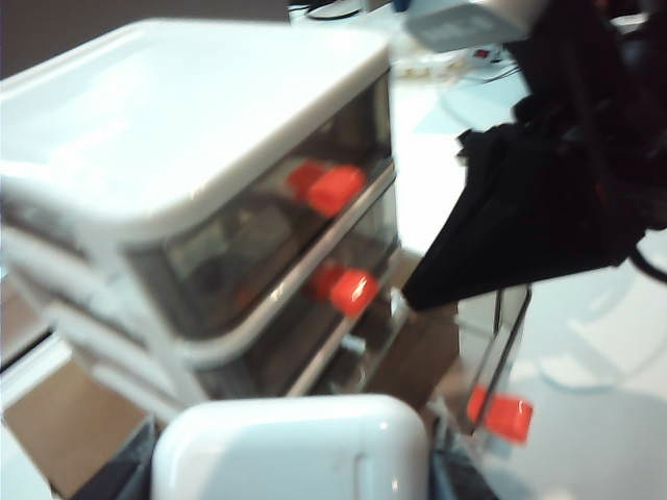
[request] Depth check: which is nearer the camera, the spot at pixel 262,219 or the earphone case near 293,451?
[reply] the earphone case near 293,451
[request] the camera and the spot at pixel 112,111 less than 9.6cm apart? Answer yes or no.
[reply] no
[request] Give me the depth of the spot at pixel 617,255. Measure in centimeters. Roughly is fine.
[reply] 18cm
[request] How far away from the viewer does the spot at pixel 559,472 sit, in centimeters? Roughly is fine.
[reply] 29cm
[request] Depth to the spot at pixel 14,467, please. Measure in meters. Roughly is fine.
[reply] 0.35m
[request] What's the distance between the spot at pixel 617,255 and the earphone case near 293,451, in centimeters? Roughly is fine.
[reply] 15cm
